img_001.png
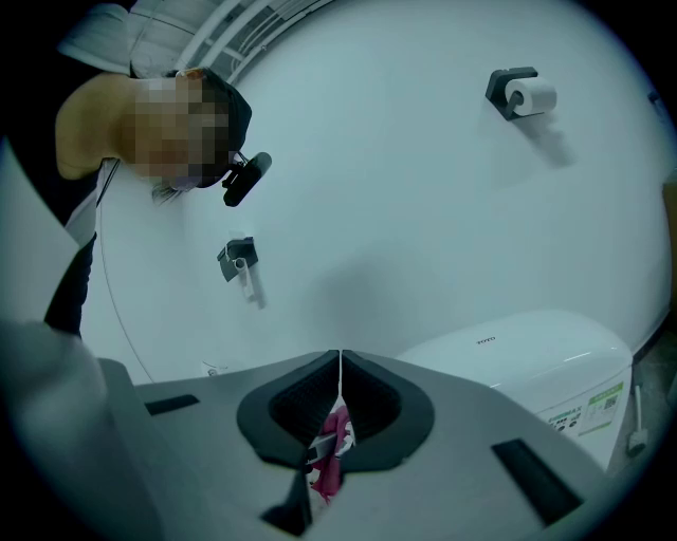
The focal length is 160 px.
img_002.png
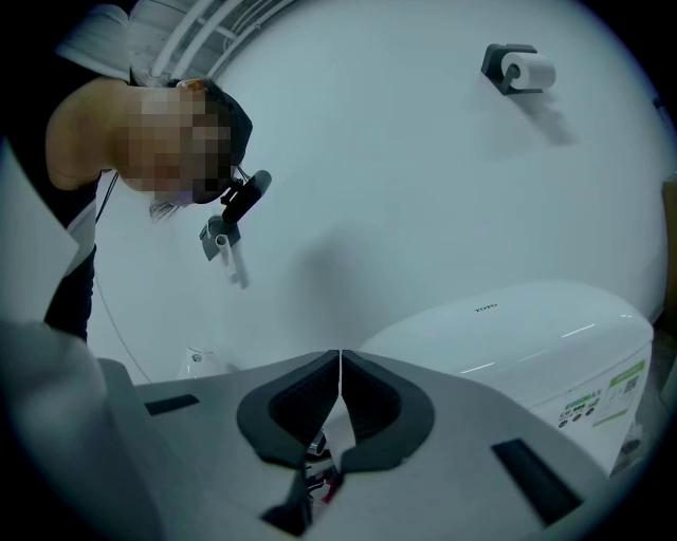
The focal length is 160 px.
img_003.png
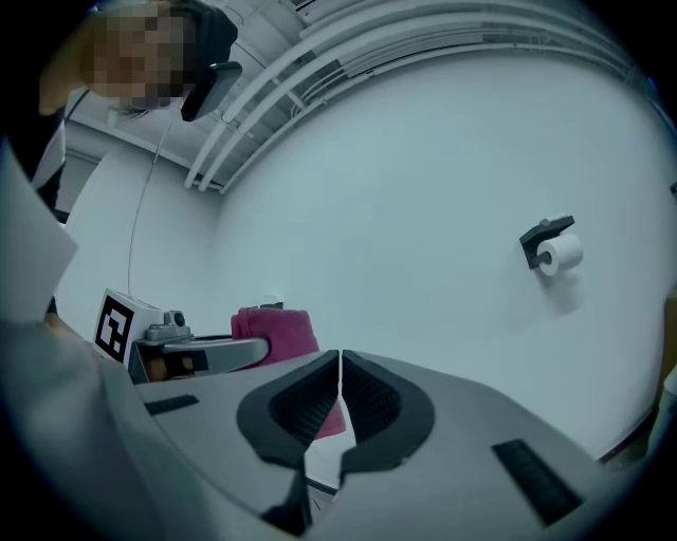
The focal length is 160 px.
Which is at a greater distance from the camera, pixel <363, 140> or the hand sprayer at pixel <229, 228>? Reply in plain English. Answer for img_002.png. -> The hand sprayer at pixel <229, 228> is farther.
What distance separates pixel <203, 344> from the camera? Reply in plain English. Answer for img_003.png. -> It's about 10.8 cm away.
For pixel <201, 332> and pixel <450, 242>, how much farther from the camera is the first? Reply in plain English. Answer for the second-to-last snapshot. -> 81.9 cm, approximately.
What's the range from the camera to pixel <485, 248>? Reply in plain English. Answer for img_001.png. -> It's 28.8 cm away.
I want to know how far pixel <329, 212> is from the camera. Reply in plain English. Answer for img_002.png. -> Maybe 40.0 cm.
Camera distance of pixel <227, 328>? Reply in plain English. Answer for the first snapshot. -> Close to 90.2 cm.
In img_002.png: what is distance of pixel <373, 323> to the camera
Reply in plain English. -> That's 40.7 cm.
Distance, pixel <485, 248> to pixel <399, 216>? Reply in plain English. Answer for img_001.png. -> Estimated: 21.8 cm.
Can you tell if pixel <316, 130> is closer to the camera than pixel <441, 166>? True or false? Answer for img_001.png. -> False
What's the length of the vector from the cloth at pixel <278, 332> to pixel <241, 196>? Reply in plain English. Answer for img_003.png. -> They're about 164.8 cm apart.
